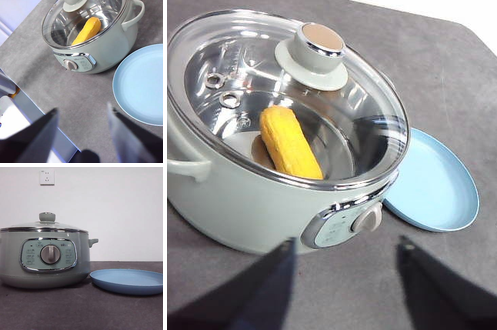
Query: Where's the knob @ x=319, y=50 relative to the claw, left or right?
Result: left
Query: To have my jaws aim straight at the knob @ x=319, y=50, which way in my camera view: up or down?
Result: up
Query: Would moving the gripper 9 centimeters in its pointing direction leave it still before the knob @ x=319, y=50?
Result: yes
